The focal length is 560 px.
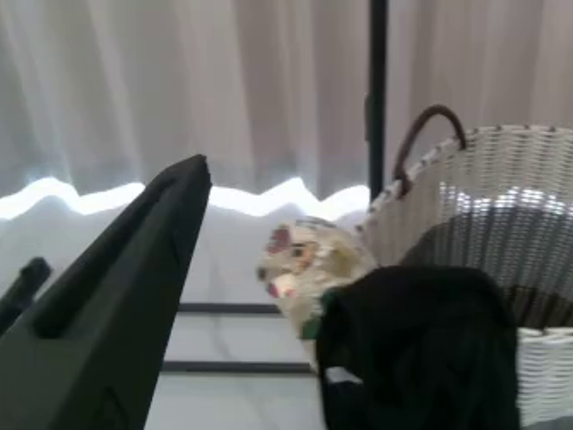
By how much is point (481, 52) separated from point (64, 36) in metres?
0.995

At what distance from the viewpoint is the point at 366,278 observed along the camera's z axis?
0.447 m

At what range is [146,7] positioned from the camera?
1304 mm

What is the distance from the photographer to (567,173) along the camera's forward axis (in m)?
0.759

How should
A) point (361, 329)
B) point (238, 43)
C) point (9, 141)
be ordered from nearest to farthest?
point (361, 329)
point (238, 43)
point (9, 141)

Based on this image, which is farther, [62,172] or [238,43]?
[62,172]

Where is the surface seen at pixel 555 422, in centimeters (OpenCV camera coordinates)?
(27.2, 21.1, 53.7)

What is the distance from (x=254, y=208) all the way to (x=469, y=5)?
27.77 inches

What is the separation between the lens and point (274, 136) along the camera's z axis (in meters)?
1.472

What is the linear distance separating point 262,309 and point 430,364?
2.272 ft

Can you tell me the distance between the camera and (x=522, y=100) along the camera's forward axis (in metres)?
1.327

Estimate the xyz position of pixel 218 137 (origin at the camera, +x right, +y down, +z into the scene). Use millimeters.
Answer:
(-172, -205, 1499)

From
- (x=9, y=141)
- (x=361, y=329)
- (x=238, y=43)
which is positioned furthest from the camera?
(x=9, y=141)

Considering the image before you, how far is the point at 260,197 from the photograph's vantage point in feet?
4.696

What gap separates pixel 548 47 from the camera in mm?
1230

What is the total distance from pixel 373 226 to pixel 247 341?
0.542m

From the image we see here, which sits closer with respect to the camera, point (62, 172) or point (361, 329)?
point (361, 329)

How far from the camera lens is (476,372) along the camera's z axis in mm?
471

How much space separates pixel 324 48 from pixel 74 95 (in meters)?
0.638

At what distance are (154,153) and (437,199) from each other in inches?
38.46

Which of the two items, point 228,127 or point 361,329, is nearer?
point 361,329

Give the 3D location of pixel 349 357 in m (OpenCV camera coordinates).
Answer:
(0.053, 0.113, 0.450)

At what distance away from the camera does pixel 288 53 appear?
1342 mm
